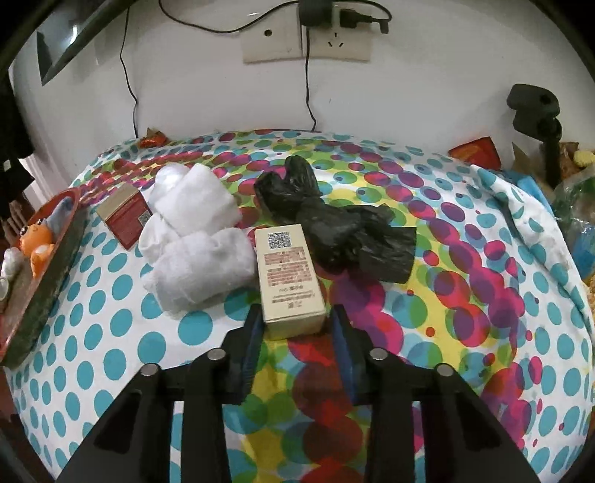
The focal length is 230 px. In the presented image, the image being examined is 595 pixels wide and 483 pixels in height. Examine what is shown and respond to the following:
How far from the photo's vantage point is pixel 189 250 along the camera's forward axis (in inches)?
4.65

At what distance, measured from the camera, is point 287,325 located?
4.19 inches

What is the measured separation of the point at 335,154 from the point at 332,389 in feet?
0.79

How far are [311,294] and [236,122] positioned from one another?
0.33 meters

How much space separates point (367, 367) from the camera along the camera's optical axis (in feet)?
0.24

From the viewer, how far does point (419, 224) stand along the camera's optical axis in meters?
0.17

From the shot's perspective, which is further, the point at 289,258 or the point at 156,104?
the point at 156,104

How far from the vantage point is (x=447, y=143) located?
24.9 cm

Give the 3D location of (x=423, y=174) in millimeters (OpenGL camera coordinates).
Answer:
(145, 90, -223)

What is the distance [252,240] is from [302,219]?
4.6 centimetres

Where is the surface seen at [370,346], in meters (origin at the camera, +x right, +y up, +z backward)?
(0.030, -0.038, -0.083)

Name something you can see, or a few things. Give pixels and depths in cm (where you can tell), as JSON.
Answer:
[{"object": "black bag", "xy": [334, 222], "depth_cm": 13.2}, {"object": "small red box", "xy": [126, 213], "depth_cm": 16.1}, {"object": "beige box", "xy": [288, 268], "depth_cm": 11.7}, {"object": "dotted tablecloth", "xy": [111, 334], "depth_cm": 12.2}, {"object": "black stand", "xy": [536, 111]}]

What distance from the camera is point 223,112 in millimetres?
305

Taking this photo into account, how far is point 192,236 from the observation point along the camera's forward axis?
12.4cm

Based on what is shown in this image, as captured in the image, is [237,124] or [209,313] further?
[237,124]

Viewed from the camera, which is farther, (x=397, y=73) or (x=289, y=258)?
(x=397, y=73)

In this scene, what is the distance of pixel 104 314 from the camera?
0.435ft

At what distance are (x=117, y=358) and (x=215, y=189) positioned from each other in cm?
14.1
